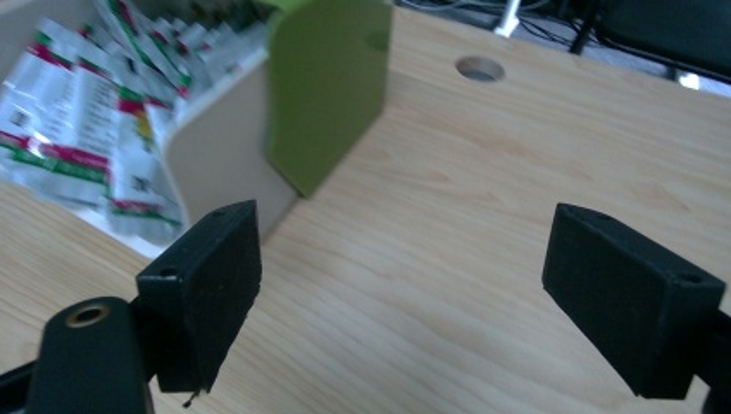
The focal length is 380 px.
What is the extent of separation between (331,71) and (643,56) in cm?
94.0

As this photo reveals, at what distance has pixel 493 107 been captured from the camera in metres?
0.339

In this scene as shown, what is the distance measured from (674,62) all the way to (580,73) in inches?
25.83

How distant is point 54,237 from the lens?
9.12 inches

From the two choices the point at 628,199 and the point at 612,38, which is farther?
the point at 612,38

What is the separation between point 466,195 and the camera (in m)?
0.270

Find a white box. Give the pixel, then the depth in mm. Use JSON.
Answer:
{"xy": [218, 145], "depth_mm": 157}

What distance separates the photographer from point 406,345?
0.658 feet

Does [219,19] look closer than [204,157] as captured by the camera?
No

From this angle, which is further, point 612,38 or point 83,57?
point 612,38

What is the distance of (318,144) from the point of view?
23.8 centimetres

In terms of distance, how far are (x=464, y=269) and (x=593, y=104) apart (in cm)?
23.6

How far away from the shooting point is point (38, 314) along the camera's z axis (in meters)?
0.201

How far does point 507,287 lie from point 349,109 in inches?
6.12

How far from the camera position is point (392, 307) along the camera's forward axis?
0.701ft

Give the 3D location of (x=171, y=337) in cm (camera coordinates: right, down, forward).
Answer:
(-3.3, 2.2, 6.4)

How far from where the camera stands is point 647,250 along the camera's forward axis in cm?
6.8

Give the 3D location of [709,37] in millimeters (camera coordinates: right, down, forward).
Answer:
(769, -378, 834)
